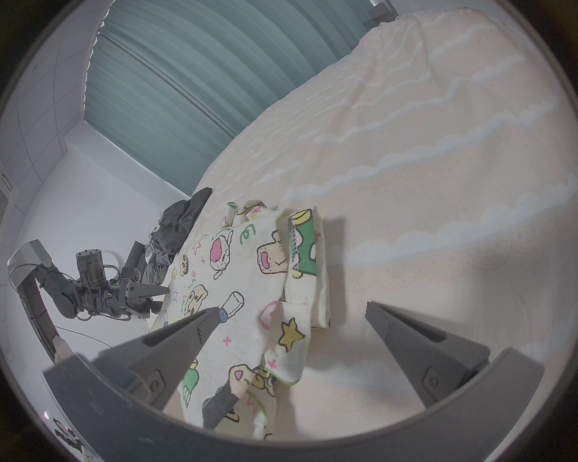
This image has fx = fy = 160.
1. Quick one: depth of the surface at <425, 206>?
8.1 centimetres
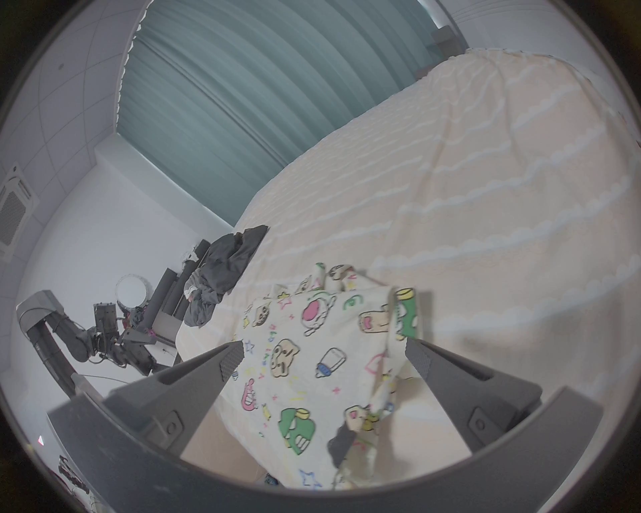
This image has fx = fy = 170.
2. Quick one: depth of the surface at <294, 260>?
36.5 centimetres
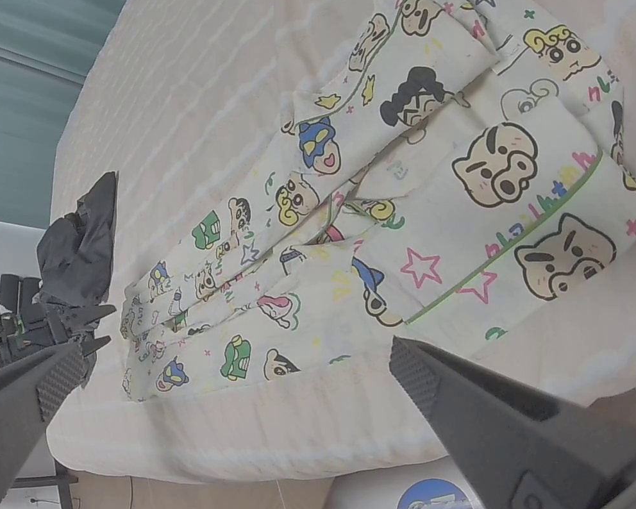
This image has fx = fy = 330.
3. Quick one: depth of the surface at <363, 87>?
23.8 centimetres
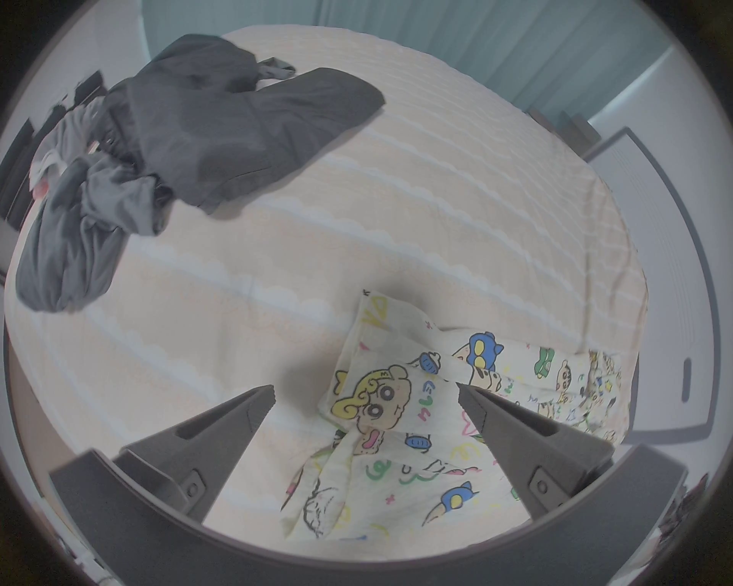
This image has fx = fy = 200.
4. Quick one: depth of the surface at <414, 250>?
17.2 centimetres
